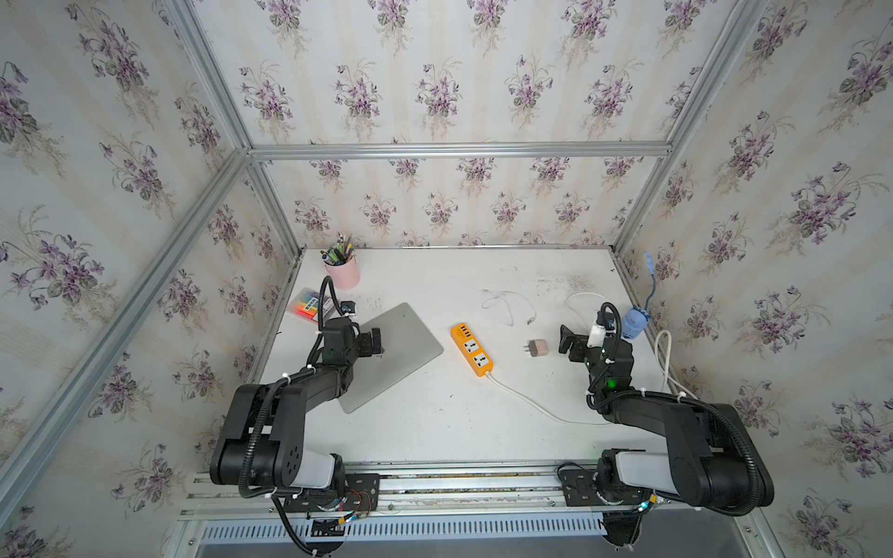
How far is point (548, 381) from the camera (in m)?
0.91
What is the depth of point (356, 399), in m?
0.87
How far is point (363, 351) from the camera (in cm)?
84.9
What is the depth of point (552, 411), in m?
0.85
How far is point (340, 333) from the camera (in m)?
0.71
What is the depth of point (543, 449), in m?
0.81
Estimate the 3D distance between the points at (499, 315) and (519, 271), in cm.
19.8
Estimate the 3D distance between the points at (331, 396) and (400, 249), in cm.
69.7
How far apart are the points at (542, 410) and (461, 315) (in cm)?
34.9
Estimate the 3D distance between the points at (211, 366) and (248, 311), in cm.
19.8
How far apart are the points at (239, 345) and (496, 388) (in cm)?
71.1
